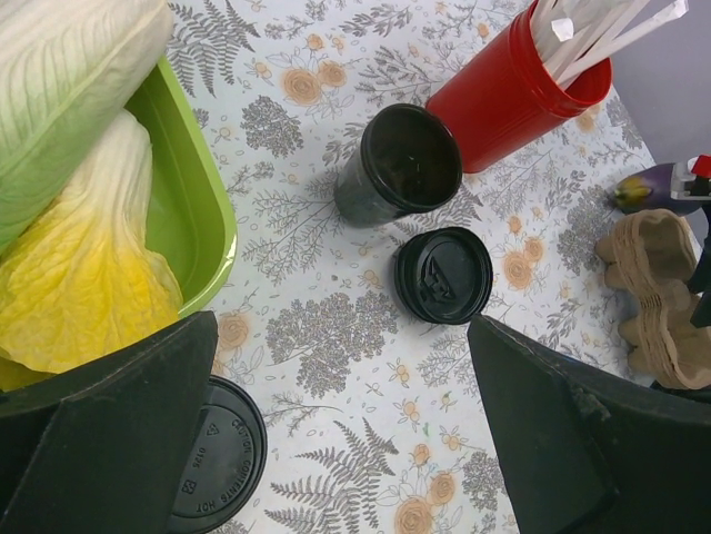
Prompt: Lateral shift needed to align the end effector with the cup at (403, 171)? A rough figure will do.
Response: 0.05 m right

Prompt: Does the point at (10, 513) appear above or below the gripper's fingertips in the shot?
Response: below

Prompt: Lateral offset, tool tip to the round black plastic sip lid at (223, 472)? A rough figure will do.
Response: 0.07 m left

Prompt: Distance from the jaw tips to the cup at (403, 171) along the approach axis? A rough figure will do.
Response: 0.25 m

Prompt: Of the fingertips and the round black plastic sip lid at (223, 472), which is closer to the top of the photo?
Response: the fingertips

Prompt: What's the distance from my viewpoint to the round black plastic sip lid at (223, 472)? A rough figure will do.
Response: 0.25 m

